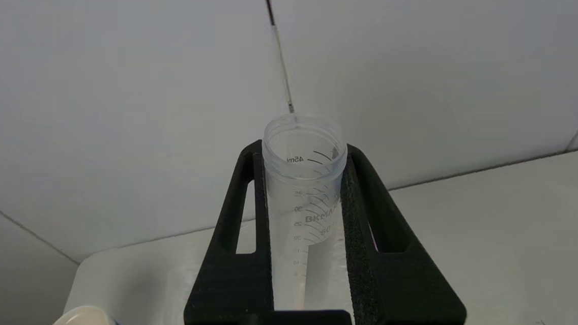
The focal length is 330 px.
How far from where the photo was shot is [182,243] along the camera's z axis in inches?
20.48

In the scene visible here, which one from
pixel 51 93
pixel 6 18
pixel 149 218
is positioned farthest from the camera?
pixel 149 218

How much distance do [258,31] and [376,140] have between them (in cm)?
21.1

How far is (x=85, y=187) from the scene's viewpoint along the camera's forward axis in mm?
410

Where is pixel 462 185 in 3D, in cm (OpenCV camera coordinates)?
(26.4, 3.5, 50.8)

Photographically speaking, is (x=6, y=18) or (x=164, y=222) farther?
(x=164, y=222)

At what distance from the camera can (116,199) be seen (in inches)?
17.20

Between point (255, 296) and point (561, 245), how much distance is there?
0.50m

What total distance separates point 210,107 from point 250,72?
5.9 centimetres

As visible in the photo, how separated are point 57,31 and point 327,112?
10.62 inches

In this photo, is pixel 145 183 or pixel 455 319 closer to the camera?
pixel 455 319

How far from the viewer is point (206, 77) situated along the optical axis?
322 mm

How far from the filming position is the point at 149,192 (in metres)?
0.44

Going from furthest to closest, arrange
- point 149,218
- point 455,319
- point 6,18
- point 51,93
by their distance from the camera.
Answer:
point 149,218 → point 51,93 → point 6,18 → point 455,319

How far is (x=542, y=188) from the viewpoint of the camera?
0.48 meters

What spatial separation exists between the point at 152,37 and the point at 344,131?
23.6 cm

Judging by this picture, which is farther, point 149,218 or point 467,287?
point 149,218

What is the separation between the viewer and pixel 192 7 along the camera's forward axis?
0.894ft

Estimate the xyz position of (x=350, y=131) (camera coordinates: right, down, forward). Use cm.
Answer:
(7.6, -3.8, 40.7)

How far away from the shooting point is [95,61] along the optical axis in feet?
0.96

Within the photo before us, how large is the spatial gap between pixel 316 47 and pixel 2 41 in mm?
274

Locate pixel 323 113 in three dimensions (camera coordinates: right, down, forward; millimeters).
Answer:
(40, -57, 380)

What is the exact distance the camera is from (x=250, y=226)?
19.78 inches
